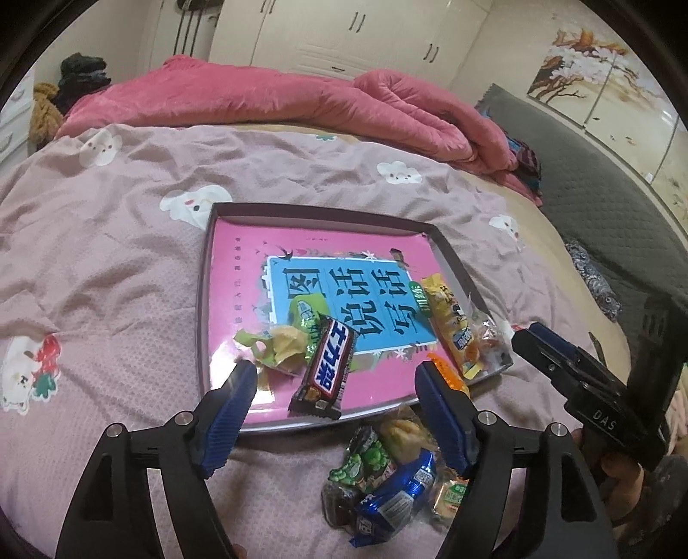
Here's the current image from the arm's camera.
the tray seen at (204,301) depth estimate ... 0.20 metres
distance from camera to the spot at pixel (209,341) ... 0.19 metres
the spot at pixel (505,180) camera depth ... 1.06 metres
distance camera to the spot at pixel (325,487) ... 0.15 metres
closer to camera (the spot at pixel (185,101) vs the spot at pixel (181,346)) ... the spot at pixel (181,346)
